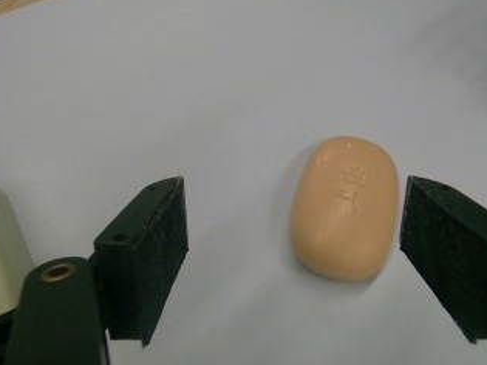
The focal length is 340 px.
[request] Planning a pinch grasp on the soap: how wide is it?
[reply] 5.6 centimetres
